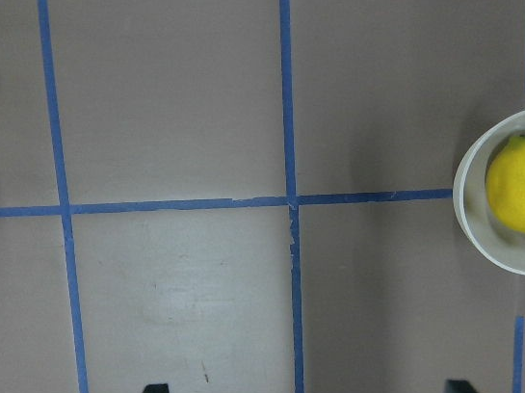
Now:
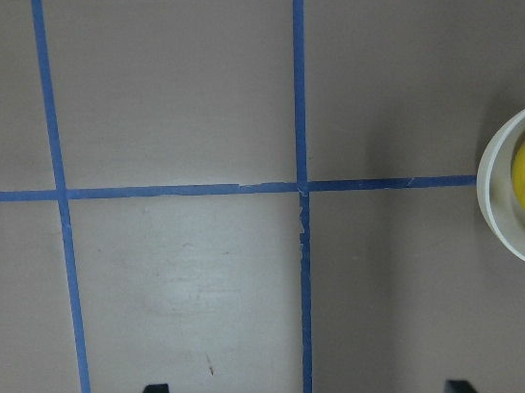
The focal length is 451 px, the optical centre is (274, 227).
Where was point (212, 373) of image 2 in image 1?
[207, 380]
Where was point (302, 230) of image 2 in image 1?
[293, 242]
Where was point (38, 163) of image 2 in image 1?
[43, 180]
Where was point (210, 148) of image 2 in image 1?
[205, 165]
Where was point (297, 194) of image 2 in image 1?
[287, 207]
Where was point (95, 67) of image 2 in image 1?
[98, 91]
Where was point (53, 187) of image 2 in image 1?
[57, 202]
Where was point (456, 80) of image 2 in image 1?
[431, 101]
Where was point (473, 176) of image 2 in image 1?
[450, 189]
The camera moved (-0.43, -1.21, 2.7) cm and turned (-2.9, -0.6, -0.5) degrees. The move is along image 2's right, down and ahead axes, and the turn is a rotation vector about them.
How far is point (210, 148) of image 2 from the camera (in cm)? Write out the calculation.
Match in image 1: (205, 165)
Lens distortion: small
With the camera's turn undone = (205, 165) rotated by (2.9, 0.6, 0.5) degrees = (210, 141)
Disparity in y = 141 - 148 = -7 px, too small to triangulate
Depth ≈ 43.0 cm
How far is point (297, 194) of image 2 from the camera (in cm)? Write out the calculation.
Match in image 1: (287, 207)
Lens distortion: small
With the camera's turn undone = (287, 207) rotated by (2.9, 0.6, 0.5) degrees = (292, 184)
Disparity in y = 184 - 194 = -10 px
Pixels from centre = 184 - 227 = -43 px
Depth = (focal length * move down - pixels from centre * move ahead) / disparity = (451 * (-1.21) - (-43) * 2.7) / (-10) = (-545.71 - (-116.1)) / (-10) = -429.61 / (-10) = 43.0 cm
